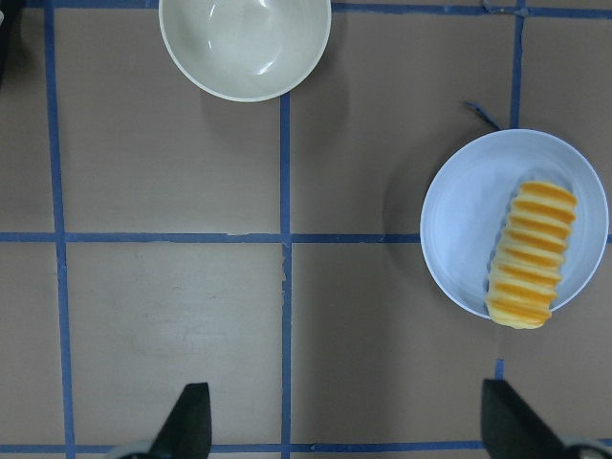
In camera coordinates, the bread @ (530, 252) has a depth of 43.6 centimeters.
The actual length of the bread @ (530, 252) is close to 14.8 centimeters.
